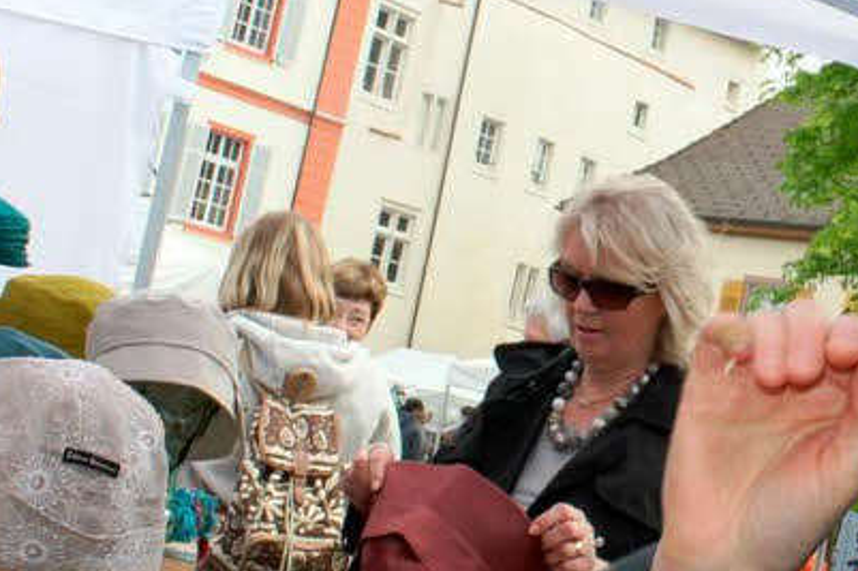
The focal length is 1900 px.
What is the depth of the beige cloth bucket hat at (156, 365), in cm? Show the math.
Endpoints: (169, 293), (170, 465)
Real size ~ 31.0 cm
Apparent size = sqrt((170 - 169)**2 + (465 - 293)**2) = 172 px
Distance = focal length * real size / apparent size = 1900 * 31.0 / 172 = 342.4 cm
